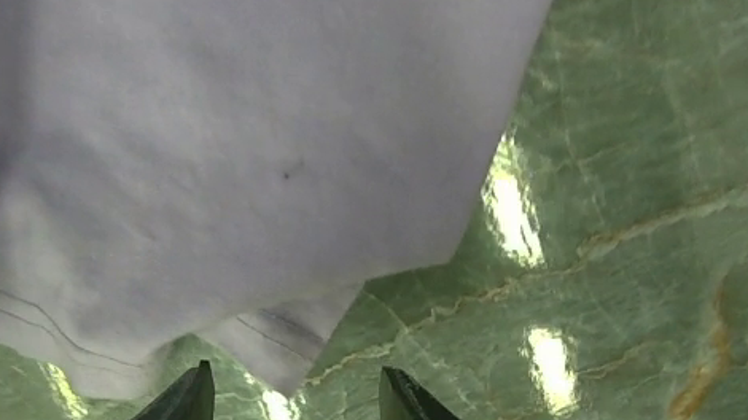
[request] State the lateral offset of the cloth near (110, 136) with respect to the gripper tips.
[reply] left 5.1 cm
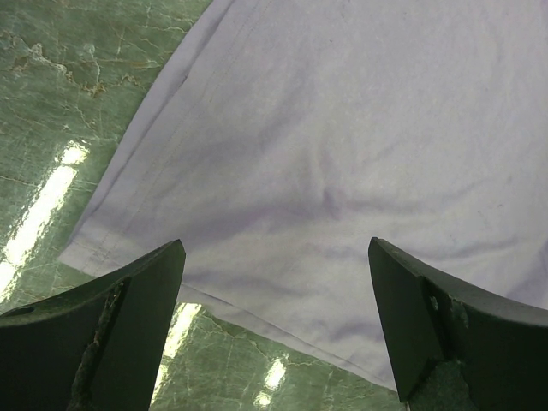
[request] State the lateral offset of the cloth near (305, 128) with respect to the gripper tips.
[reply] right 2.2 cm
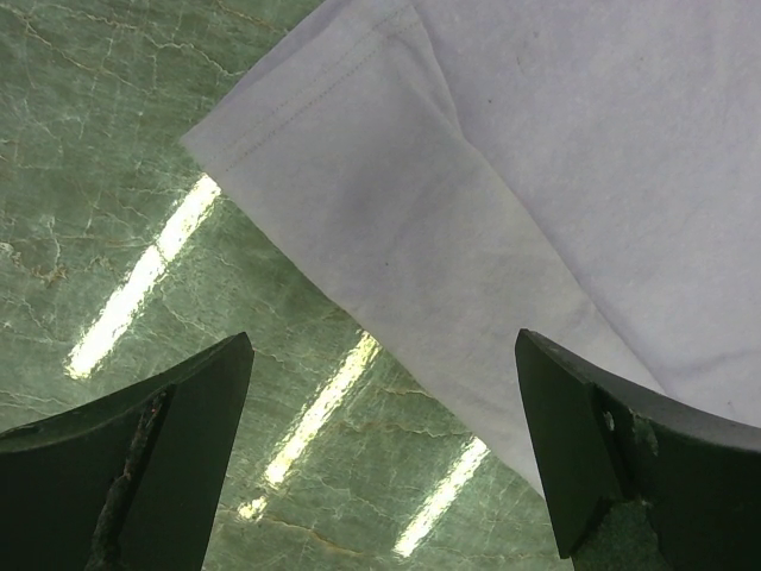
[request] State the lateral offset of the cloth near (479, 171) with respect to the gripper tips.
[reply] right 4.6 cm
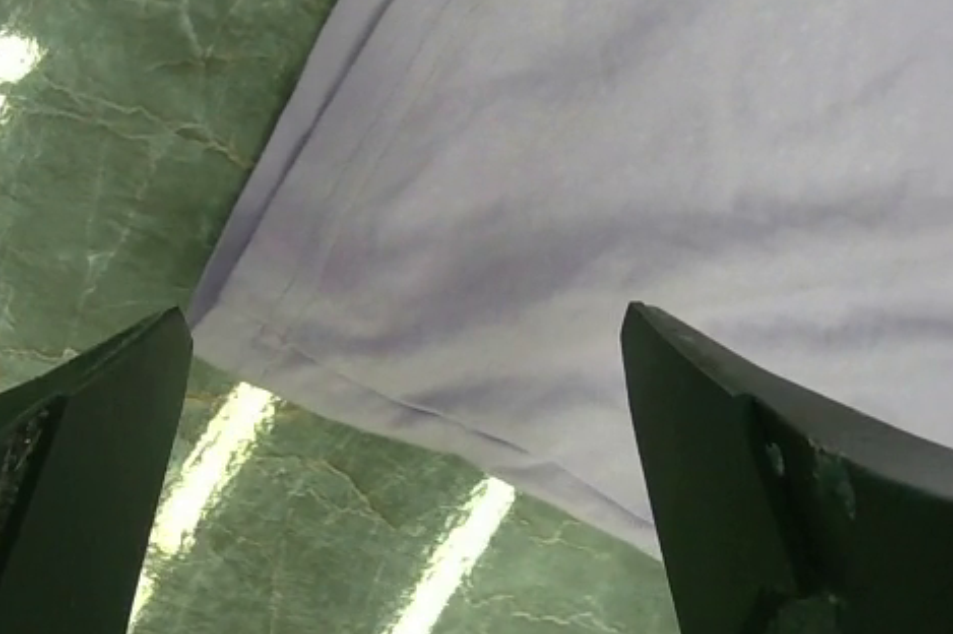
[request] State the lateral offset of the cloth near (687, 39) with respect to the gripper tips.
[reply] right 8.7 cm
